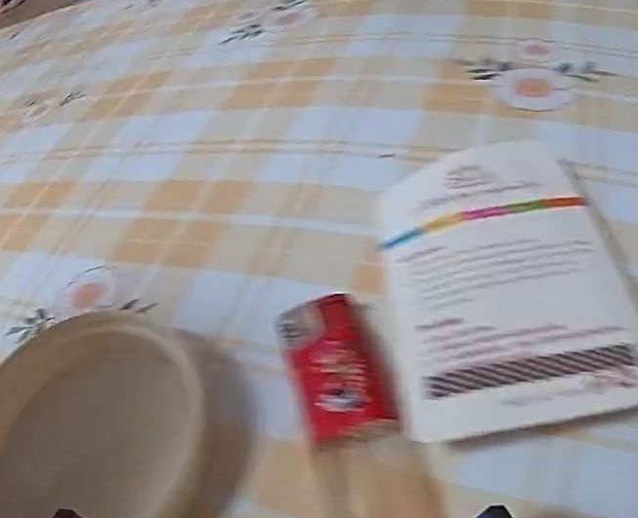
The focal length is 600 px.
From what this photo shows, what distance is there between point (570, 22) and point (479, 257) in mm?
199

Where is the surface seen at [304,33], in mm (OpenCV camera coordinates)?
(-7, -135, 341)

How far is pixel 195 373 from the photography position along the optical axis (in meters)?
0.17

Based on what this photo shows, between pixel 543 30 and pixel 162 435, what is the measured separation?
271 mm

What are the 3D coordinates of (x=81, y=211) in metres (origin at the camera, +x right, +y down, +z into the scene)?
(-0.111, -0.025, 0.268)

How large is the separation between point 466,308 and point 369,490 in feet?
0.18

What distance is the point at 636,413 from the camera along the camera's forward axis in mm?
141

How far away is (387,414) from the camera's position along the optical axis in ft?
0.49

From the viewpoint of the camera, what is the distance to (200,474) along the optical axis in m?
0.16

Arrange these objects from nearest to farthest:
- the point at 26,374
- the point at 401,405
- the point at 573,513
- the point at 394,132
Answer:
the point at 573,513, the point at 401,405, the point at 26,374, the point at 394,132

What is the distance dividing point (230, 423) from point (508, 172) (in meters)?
0.12

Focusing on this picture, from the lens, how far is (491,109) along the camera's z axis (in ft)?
0.81

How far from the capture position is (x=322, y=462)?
15.1 cm

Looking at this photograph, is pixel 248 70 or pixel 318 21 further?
pixel 318 21

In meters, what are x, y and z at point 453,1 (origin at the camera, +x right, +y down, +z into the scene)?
(0.081, -0.157, 0.333)

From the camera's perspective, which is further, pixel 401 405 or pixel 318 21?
pixel 318 21

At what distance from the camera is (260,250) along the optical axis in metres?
0.22

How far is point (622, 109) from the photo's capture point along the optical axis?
23.0 cm

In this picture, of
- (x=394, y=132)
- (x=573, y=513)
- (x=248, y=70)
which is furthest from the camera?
(x=248, y=70)

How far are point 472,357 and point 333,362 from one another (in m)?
0.04

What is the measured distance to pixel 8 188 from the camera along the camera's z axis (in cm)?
31.0

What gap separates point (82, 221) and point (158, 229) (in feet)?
0.16
